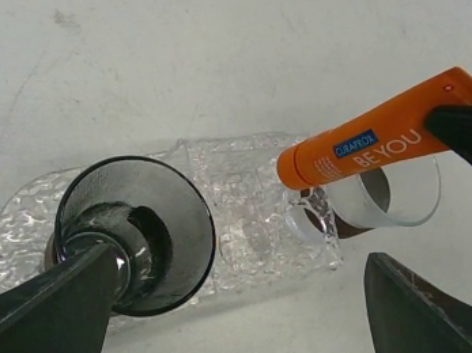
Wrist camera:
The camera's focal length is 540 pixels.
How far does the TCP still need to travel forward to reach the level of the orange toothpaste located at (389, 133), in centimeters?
10.9 centimeters
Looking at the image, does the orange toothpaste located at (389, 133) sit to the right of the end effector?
yes
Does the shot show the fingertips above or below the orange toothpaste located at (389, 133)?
below
